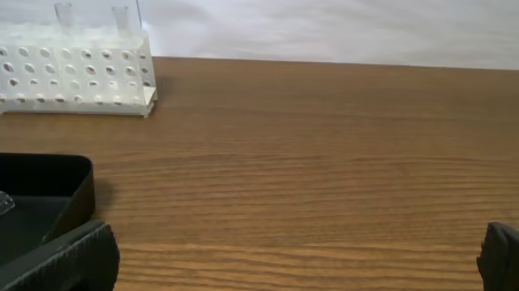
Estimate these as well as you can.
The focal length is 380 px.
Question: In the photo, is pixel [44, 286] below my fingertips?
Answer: yes

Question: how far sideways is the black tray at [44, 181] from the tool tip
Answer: left 0.22 metres

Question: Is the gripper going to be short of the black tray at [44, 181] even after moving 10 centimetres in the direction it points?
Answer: yes

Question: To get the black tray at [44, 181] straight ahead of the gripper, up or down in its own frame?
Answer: down

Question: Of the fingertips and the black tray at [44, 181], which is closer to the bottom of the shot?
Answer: the fingertips

